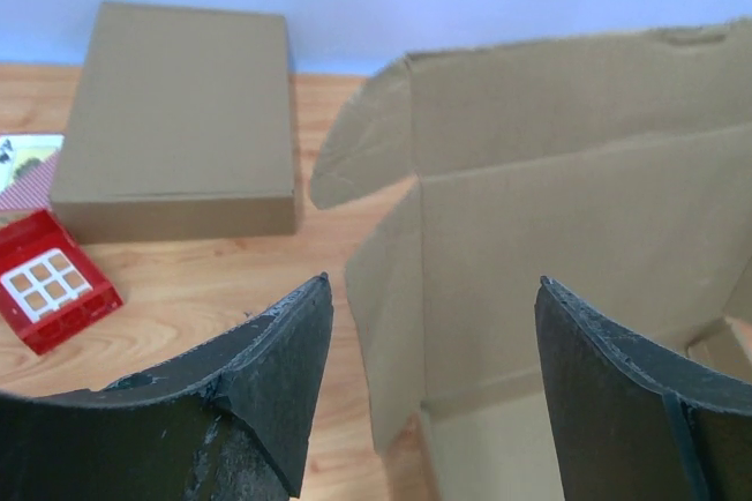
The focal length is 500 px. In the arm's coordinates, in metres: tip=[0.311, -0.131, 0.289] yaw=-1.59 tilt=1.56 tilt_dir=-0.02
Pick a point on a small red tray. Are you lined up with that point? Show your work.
Small red tray: pixel (40, 293)
Going straight down, the gripper lands at: (359, 482)
Error right in the image ≈ -0.263 m
Error up in the image ≈ 0.120 m
Image right, in the arm's axes = (cos(yaw), sin(yaw)) = (cos(-1.59), sin(-1.59)) = (-0.019, -1.000)
Image up, in the arm's axes = (-sin(yaw), cos(yaw)) = (1.000, -0.019)
Move = error right × image right + error up × image up = -0.263 × (-0.019, -1.000) + 0.120 × (1.000, -0.019) = (0.125, 0.261) m
New position = tip + move = (0.311, -0.131) + (0.125, 0.261) = (0.436, 0.130) m
Length of the move = √(0.125² + 0.261²) = 0.289 m
Lined up (within 0.02 m)? 0.289 ≥ 0.02, so no
